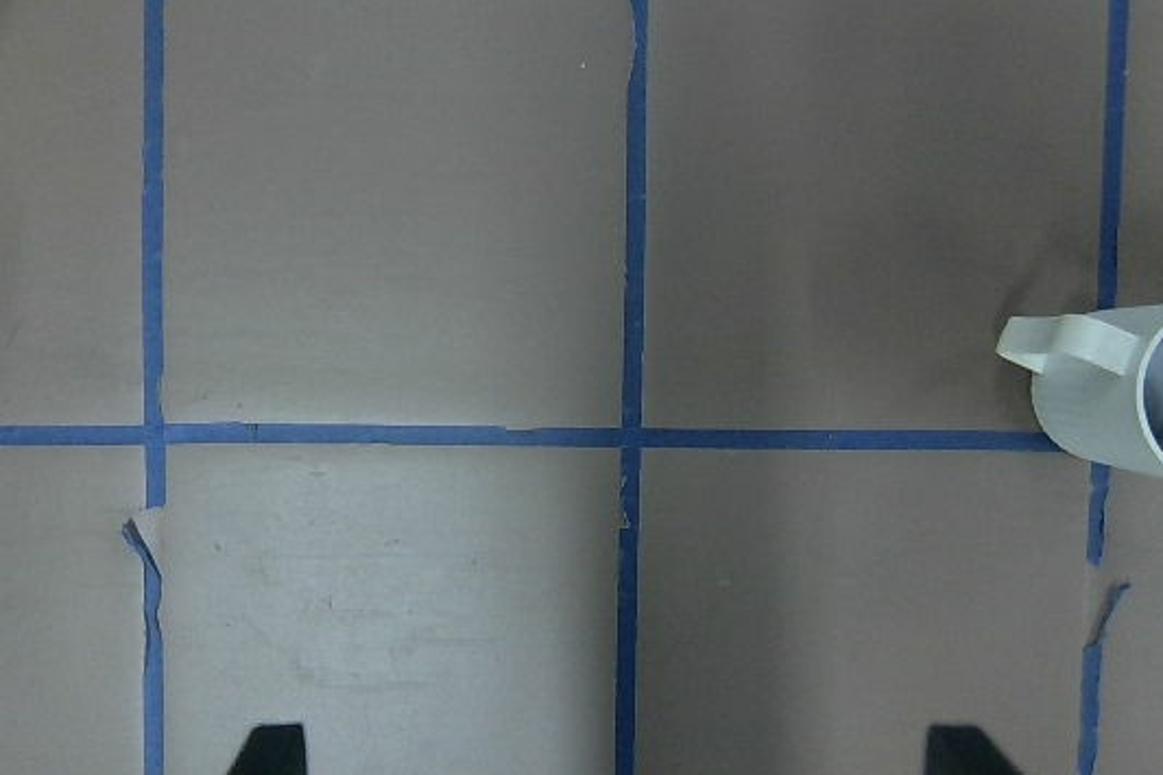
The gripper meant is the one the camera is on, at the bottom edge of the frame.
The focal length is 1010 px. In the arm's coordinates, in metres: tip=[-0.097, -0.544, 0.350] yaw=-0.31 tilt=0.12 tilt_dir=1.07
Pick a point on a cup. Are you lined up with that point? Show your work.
Cup: pixel (1126, 380)
Going straight down, the gripper lands at: (545, 503)
Error right in the picture ≈ 0.242 m
Error up in the picture ≈ 0.055 m
Picture right, in the arm's axes = (cos(yaw), sin(yaw)) = (cos(-0.31), sin(-0.31)) = (0.952, -0.305)
Picture up, in the arm's axes = (-sin(yaw), cos(yaw)) = (0.305, 0.952)
Move = error right * picture right + error up * picture up = 0.242 * (0.952, -0.305) + 0.055 * (0.305, 0.952) = (0.247, -0.021) m
New position = tip + move = (-0.097, -0.544) + (0.247, -0.021) = (0.150, -0.565) m
Distance to move = sqrt(0.247^2 + (-0.021)^2) = 0.248 m
Lined up (within 0.02 m)? 0.248 >= 0.02, so no
